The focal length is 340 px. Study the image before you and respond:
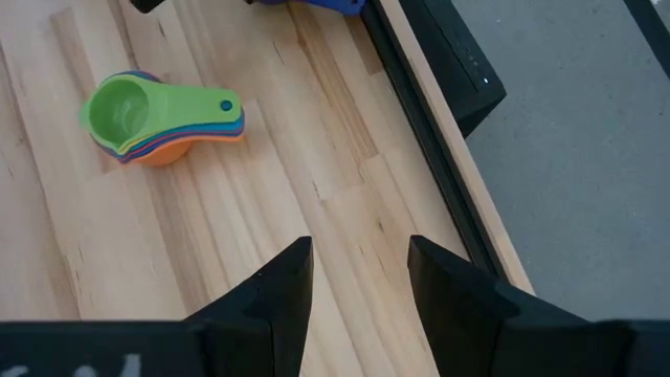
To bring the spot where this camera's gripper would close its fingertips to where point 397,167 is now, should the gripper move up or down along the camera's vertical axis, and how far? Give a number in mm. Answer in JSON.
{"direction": "up", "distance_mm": 44}

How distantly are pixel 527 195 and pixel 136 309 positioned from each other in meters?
1.115

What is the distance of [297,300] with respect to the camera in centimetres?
8.0

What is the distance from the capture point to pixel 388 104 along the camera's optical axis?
34.0cm

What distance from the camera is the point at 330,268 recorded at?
33.0cm

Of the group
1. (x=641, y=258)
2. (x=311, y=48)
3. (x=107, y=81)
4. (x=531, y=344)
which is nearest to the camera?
(x=531, y=344)

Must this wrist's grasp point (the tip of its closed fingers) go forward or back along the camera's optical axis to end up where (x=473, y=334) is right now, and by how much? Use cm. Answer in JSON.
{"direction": "back", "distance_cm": 4.0}

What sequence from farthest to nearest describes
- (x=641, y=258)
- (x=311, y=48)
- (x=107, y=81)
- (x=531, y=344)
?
(x=641, y=258), (x=311, y=48), (x=107, y=81), (x=531, y=344)

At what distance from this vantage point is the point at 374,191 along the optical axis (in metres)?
0.333

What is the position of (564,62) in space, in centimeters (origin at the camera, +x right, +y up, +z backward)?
(77.3, 43.3, -112.0)

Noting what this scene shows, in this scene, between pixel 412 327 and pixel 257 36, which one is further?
pixel 257 36

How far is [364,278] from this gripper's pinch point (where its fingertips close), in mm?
226

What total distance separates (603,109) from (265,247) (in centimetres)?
125.4

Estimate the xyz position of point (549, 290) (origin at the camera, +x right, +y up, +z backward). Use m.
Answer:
(0.674, -0.304, -1.049)

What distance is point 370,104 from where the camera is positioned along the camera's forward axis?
34.2 cm

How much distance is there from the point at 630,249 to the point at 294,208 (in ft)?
3.945

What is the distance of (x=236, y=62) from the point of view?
360 millimetres

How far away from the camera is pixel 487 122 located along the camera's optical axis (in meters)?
1.122

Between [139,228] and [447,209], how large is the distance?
12.27 inches

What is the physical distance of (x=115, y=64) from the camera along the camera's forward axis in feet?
1.227

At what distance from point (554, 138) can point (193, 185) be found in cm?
115.5

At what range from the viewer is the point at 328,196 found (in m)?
0.337

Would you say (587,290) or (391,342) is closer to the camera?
(391,342)

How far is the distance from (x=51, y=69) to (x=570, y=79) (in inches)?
52.88

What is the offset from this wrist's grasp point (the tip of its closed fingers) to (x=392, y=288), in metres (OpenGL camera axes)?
(0.046, -0.072, -0.213)

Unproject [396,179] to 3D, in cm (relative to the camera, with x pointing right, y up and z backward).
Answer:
(6.2, 1.3, -33.2)

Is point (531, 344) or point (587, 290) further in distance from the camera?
point (587, 290)
